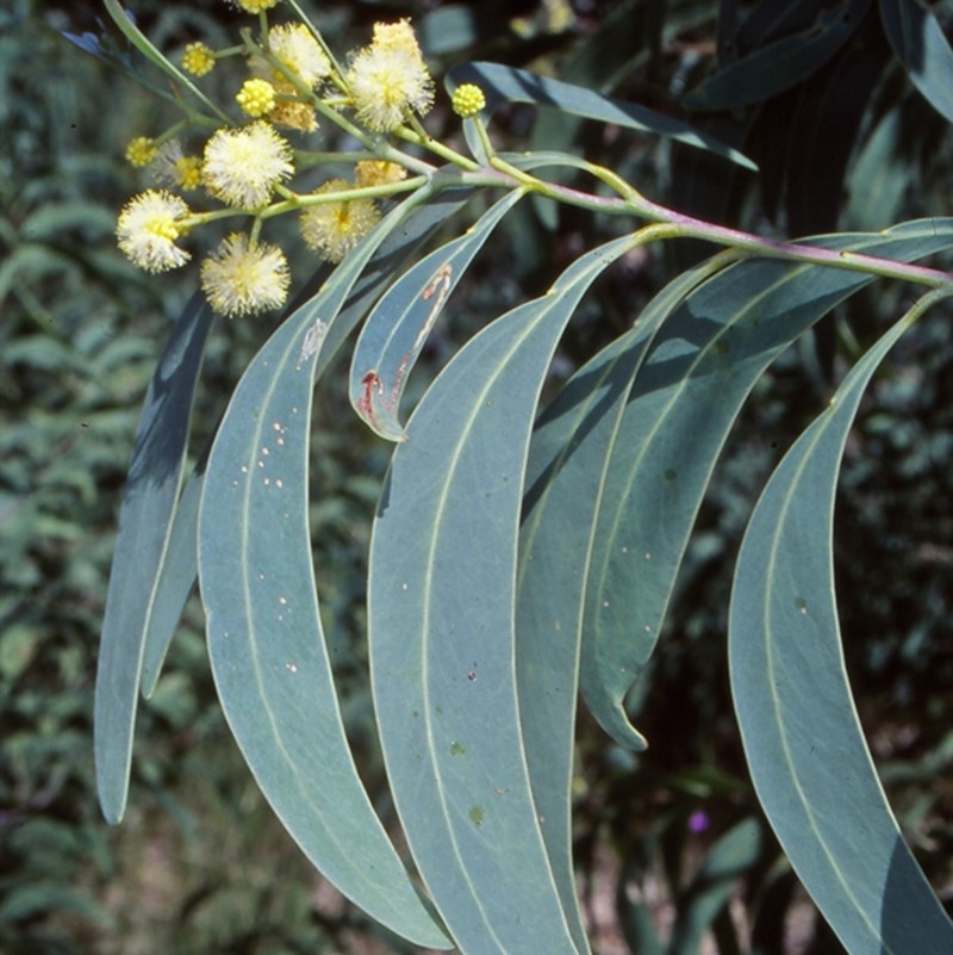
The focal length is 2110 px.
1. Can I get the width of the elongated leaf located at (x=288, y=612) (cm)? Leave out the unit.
1.4
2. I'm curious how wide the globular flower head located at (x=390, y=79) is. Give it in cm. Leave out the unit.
1.1
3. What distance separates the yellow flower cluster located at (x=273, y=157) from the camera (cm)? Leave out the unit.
27.5
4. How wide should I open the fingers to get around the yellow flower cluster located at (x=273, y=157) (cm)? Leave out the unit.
4.8
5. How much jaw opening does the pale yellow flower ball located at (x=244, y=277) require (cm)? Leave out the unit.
1.2
